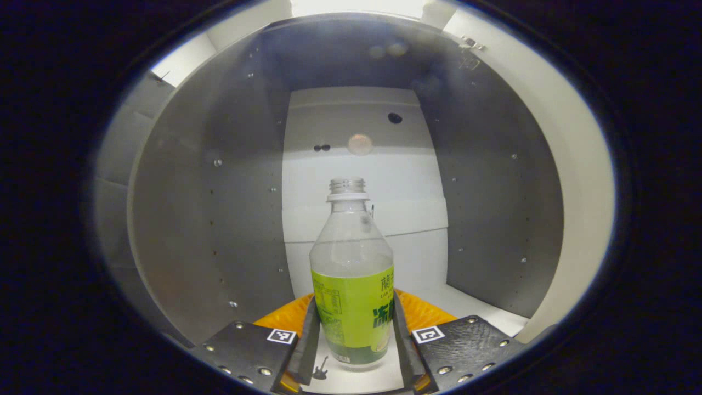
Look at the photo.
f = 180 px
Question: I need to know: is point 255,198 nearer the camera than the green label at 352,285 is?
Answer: no

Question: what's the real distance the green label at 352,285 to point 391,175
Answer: 324 mm

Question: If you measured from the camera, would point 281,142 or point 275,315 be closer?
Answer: point 275,315

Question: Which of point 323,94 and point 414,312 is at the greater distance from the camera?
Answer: point 323,94

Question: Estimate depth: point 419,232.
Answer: 362 mm

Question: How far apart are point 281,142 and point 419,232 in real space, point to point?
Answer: 387 mm

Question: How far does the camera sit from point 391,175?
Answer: 379 mm

